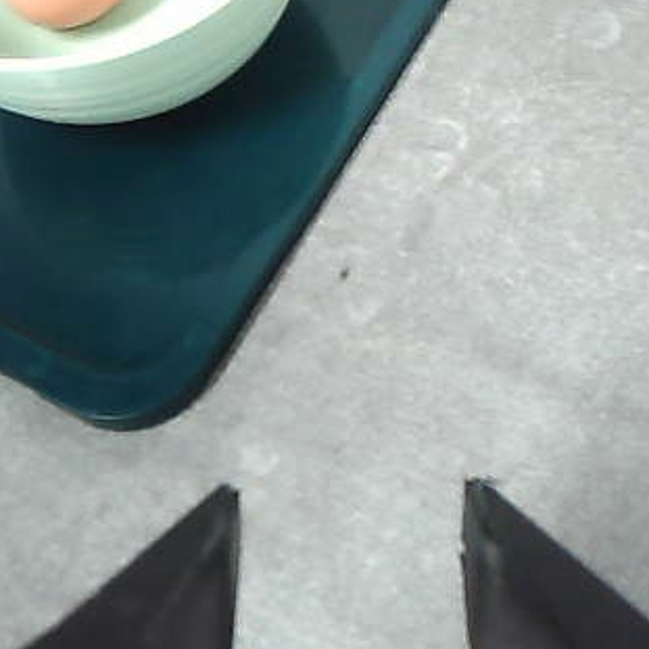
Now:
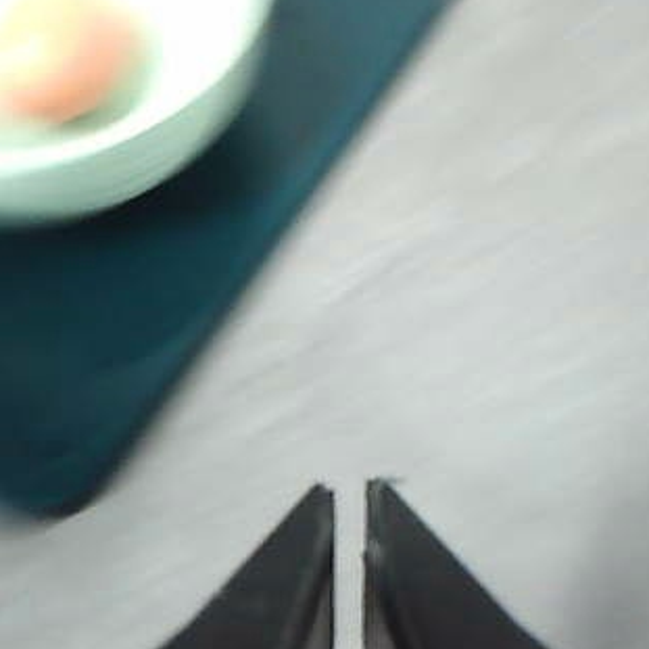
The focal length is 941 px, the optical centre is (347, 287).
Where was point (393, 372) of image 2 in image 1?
[475, 275]
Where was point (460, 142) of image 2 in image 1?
[544, 24]
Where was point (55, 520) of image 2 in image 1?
[136, 432]
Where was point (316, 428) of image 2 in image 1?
[395, 336]
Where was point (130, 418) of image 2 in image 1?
[205, 329]
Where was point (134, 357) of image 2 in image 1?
[207, 267]
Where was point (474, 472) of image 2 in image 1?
[564, 378]
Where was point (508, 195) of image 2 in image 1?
[598, 79]
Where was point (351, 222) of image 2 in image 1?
[428, 116]
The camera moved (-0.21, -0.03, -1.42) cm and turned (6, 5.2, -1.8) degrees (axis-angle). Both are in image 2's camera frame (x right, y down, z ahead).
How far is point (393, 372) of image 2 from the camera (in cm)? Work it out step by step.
Match in image 1: (475, 275)
Lens distortion: small
Without the rotation = (475, 275) rotated by (-6, -5.2, 1.8) degrees = (388, 376)
Disparity in x = 388 - 393 = -5 px, too small to triangulate
Depth by eye ~ 28.7 cm
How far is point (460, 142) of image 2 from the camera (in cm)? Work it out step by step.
Match in image 1: (544, 24)
Lens distortion: small
Without the rotation = (544, 24) rotated by (-6, -5.2, 1.8) degrees = (459, 135)
Disparity in y = 135 - 142 = -7 px, too small to triangulate
Depth by eye ~ 33.5 cm
